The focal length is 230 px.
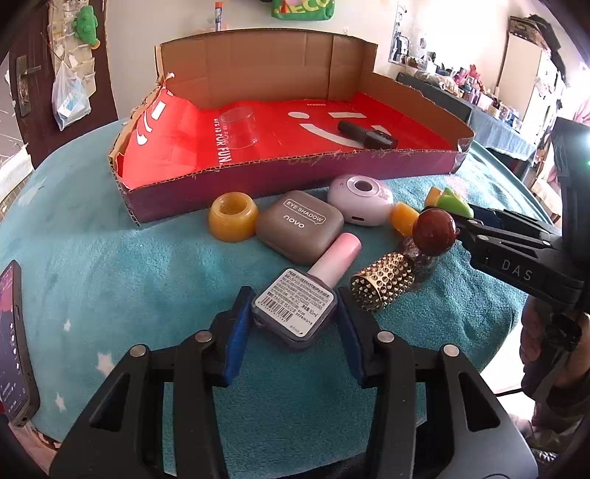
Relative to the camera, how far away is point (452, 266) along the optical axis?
144 millimetres

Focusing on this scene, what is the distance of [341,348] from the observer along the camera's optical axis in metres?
0.106

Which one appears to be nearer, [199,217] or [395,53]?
[199,217]

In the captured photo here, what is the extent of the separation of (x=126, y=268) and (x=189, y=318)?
2.51 inches

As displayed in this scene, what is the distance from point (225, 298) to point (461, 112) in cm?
125.1

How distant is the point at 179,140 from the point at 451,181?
32.4 cm

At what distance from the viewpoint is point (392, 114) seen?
30.7 centimetres

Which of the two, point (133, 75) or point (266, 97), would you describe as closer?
point (266, 97)

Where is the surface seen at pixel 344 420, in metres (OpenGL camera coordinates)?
(0.025, -0.088, -0.080)

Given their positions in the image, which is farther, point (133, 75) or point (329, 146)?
point (133, 75)

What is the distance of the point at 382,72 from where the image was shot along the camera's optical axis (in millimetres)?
1139

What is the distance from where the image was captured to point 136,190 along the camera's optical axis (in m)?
0.123

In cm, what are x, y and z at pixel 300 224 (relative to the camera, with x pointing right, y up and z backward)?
(0.5, 0.7, -13.9)

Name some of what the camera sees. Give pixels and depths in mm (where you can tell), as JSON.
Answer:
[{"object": "gold studded tube", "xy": [381, 282], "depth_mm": 108}, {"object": "nail polish bottle", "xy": [295, 311], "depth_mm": 99}, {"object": "clear cup", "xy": [238, 127]}, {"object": "yellow ring", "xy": [232, 217]}, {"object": "cardboard tray", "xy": [332, 171], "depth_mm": 171}, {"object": "eye shadow case", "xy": [301, 227], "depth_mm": 138}]

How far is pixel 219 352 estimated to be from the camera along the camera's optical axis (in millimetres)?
71

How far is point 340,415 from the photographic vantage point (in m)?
0.082

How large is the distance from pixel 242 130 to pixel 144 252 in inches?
5.80

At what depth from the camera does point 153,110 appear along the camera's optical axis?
207 mm
